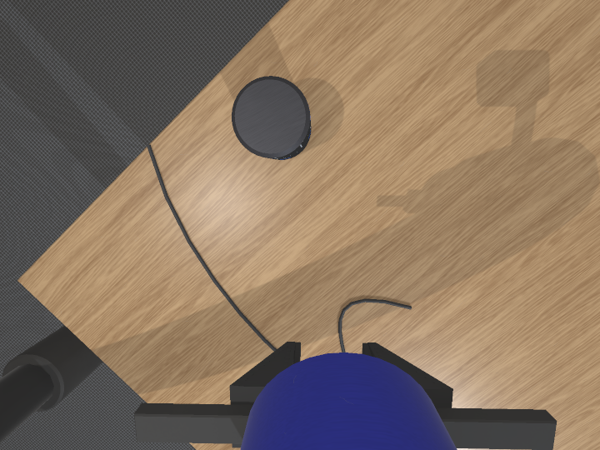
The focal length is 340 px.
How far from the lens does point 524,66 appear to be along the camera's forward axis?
396mm

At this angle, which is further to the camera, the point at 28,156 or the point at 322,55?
the point at 28,156

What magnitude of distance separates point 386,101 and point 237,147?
191mm

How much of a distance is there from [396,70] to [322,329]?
0.344 meters

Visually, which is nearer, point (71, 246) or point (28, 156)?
point (71, 246)

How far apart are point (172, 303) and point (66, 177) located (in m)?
0.854

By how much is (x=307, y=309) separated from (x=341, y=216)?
136mm

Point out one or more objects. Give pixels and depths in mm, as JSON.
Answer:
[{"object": "can", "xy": [272, 118], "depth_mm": 312}]

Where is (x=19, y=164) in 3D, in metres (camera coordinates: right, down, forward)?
(-0.880, -0.190, 1.059)

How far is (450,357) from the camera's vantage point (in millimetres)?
463

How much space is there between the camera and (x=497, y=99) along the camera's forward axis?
40.4 cm

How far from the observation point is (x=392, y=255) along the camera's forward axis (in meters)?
0.442

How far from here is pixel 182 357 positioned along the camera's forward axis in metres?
0.480

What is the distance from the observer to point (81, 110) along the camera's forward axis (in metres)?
1.022

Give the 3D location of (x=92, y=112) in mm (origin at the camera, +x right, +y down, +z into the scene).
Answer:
(-629, -342, 1022)

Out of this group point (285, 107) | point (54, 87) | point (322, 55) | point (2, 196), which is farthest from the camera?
point (2, 196)

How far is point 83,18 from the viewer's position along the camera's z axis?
0.977 meters

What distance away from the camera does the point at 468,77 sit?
0.401m
